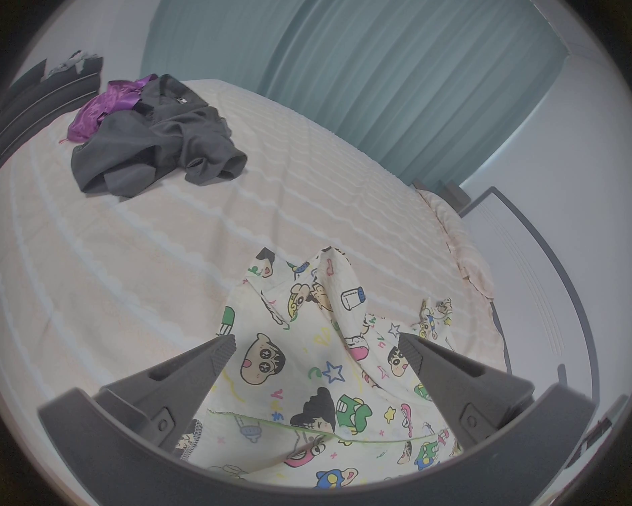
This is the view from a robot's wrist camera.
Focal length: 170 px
viewer distance to the point at 369,276 - 31 cm
depth to the point at 274,164 - 37 cm
camera range to the point at 411,138 - 105 cm
the point at 261,407/the point at 251,259 closer to camera - The point at 261,407
the point at 411,138–the point at 261,407 distance - 157 cm
